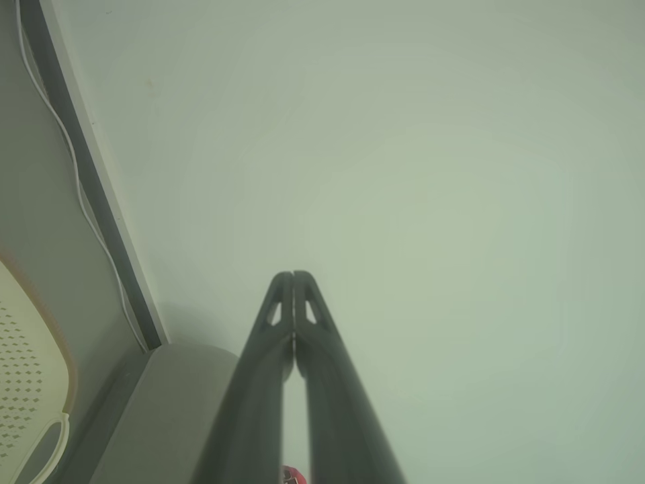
Which has more distance from the camera: the surface at x=560, y=356 or the surface at x=148, y=35? Reply in plain English.
Comparing the surface at x=148, y=35 with the surface at x=560, y=356, the object at greater depth is the surface at x=560, y=356.

Measure the straight-line distance from the surface at x=424, y=255 to the surface at x=148, y=35. Use millimeters. Reply in plain English.
Between the surface at x=424, y=255 and the surface at x=148, y=35, the distance is 755 mm.

depth of the surface at x=193, y=353
Use millimeters. Reply in plain English.
The surface at x=193, y=353 sits 787 mm from the camera.

How far from the camera would you say the surface at x=95, y=368 is (millimeters)? Reply in plain English.
The depth at the surface at x=95, y=368 is 719 mm.

